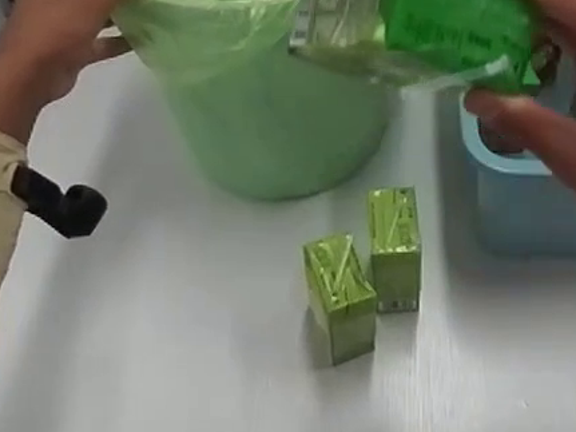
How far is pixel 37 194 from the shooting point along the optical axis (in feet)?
1.478

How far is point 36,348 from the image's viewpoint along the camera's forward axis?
27.23 inches

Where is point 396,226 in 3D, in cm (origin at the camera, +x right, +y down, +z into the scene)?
(8.9, 0.8, 57.8)

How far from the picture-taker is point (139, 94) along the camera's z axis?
2.792ft

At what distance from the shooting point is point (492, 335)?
0.638 m

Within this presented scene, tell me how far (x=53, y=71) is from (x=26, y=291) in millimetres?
309

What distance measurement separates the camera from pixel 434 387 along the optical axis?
2.032 ft

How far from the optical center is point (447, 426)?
0.601 m

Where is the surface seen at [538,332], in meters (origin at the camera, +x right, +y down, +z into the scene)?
(0.226, 0.105, 0.632)

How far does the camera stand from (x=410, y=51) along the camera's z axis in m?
0.247

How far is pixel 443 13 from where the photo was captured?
0.247 meters

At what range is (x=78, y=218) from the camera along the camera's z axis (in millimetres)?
466

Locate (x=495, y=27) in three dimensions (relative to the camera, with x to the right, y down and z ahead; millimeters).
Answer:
(79, -71, 256)
